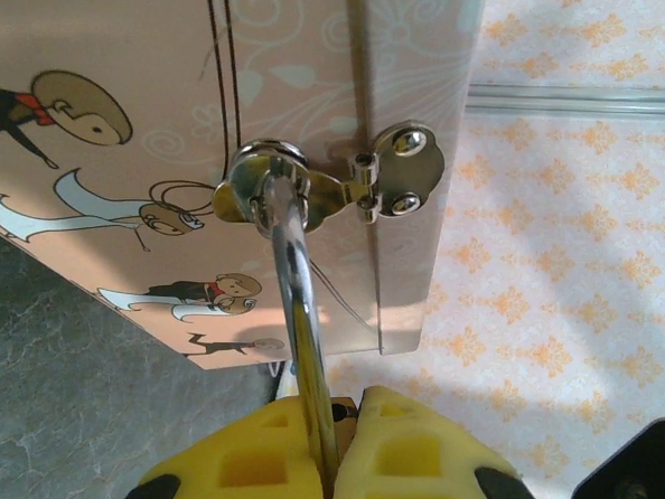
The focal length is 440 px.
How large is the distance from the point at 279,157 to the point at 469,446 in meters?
0.05

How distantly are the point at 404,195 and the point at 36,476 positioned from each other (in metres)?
0.17

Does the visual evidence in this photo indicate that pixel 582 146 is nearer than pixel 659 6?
No

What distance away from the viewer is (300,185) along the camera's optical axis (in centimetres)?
6.9

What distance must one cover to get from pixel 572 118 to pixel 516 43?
17.8 cm

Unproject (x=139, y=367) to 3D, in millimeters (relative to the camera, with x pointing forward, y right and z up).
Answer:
(207, -91, -56)

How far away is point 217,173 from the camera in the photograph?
0.07 metres

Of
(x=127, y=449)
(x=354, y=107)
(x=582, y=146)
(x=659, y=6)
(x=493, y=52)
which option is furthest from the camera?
(x=582, y=146)

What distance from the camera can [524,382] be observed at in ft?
2.12

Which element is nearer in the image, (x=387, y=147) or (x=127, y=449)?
(x=387, y=147)

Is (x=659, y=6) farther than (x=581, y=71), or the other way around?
(x=581, y=71)

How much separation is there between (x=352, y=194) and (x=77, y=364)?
0.15m

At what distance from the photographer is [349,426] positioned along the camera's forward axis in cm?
7.7

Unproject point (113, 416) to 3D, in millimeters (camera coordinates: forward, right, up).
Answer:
(191, -96, -74)

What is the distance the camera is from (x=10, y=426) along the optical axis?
0.14 meters

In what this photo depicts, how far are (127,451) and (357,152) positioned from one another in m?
0.20

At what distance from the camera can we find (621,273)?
658mm

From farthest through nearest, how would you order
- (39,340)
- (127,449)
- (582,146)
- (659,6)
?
1. (582,146)
2. (659,6)
3. (127,449)
4. (39,340)

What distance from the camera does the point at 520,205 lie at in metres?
0.70

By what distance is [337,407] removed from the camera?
0.08 meters

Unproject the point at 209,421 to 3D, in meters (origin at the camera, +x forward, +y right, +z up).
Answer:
(0.293, -0.082, -0.115)

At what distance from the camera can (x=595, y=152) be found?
2.305 feet

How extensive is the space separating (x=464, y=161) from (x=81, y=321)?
0.67 meters
